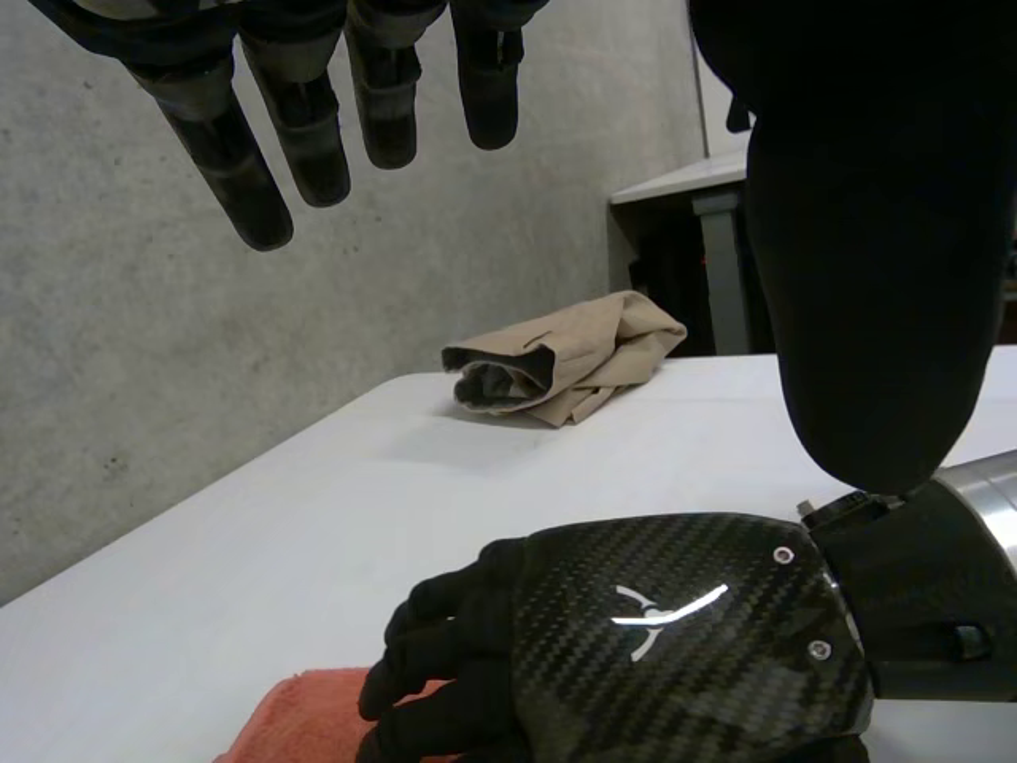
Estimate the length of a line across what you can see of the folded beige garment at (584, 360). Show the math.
Physical size ≈ 27.2 cm
Edges: (458, 402), (684, 328)
Apparent size = √((684 − 458)² + (402 − 328)²) = 238 px
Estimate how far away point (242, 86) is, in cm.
78.6
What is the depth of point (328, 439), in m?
0.794
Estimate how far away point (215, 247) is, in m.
0.755
